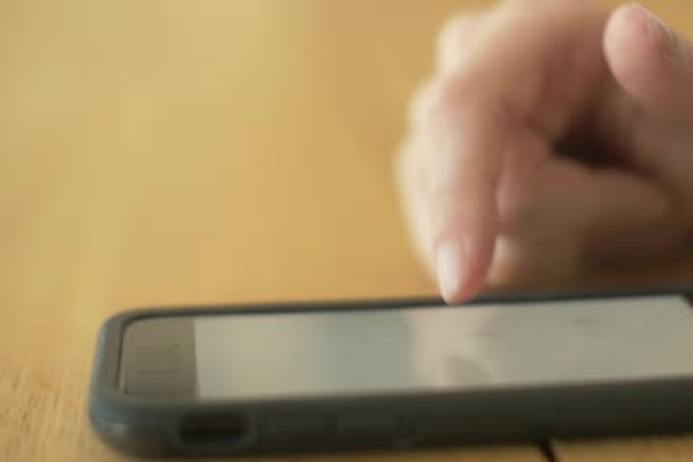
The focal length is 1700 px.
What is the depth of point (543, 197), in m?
0.413
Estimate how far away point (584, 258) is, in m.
0.425
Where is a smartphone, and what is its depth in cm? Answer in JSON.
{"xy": [459, 372], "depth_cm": 32.5}
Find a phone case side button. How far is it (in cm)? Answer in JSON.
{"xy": [297, 426], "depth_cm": 30.7}
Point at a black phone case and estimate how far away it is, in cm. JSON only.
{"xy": [464, 407], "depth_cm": 31.0}
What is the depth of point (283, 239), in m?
0.445
